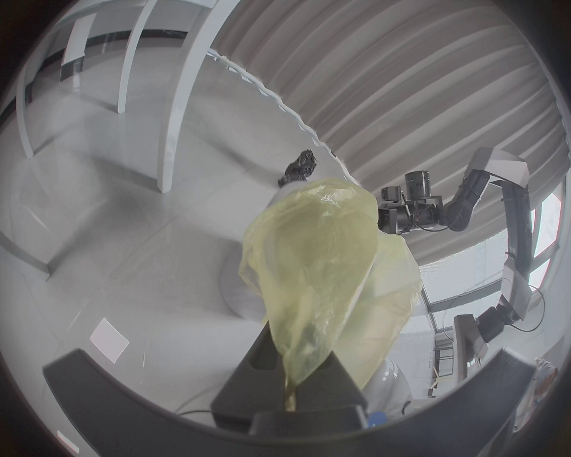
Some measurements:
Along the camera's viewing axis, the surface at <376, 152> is 38 in out.
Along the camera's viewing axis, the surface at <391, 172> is 40 in out.
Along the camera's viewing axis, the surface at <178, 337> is 9 in out.
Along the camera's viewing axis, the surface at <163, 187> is 11 in out.
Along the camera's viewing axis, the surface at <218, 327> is 11 in out.
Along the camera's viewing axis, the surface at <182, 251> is 11 in out.
